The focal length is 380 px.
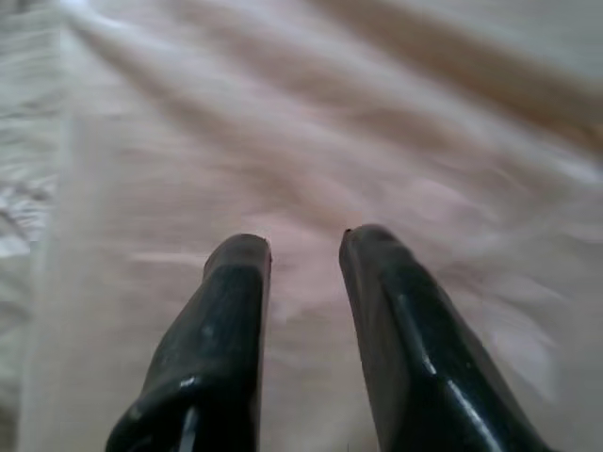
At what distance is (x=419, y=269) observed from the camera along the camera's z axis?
0.071 m

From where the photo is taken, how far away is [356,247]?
88 millimetres

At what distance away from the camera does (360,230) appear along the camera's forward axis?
0.097 meters

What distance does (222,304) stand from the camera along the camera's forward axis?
0.062m

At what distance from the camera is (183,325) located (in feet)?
0.200

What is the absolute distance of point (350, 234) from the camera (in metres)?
0.099

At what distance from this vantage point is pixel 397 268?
7.1cm

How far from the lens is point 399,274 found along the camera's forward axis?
0.227 feet
